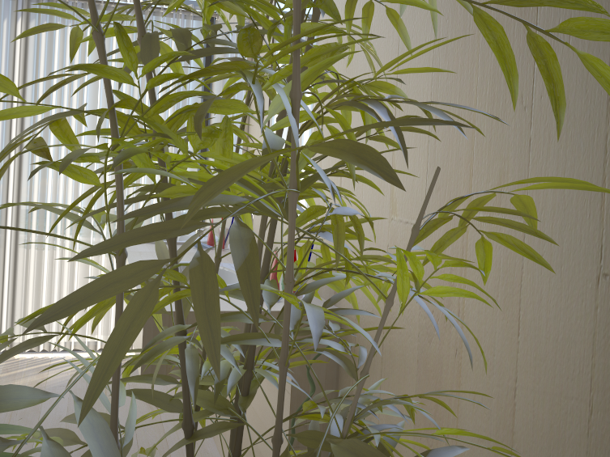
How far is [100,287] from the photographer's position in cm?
45

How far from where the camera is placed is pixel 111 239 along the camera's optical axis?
48cm

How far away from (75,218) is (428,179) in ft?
2.91

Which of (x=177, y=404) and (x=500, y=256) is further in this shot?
(x=500, y=256)

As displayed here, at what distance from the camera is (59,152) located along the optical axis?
406 cm

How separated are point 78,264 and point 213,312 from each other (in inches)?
157

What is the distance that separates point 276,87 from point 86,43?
12.4 feet

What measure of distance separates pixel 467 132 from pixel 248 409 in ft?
4.78

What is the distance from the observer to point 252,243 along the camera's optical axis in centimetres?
49

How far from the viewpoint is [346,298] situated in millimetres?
953

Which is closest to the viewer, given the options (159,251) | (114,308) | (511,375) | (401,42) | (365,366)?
(365,366)

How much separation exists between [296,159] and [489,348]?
832mm

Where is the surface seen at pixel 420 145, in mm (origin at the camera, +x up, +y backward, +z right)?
(179, -1531, 249)

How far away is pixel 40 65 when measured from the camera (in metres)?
3.98

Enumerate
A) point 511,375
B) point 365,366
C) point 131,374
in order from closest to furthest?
point 365,366 → point 511,375 → point 131,374

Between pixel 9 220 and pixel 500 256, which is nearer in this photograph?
pixel 500 256

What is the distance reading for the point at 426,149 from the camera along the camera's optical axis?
1503 mm

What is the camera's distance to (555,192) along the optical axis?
3.55 ft

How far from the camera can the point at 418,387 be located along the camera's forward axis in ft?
4.99

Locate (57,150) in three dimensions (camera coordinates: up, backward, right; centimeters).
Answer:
(45, -408, -142)

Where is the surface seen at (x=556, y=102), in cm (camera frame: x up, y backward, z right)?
(10, -56, 20)

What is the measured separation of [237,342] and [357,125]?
1.29 metres

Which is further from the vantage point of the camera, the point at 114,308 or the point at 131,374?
the point at 114,308
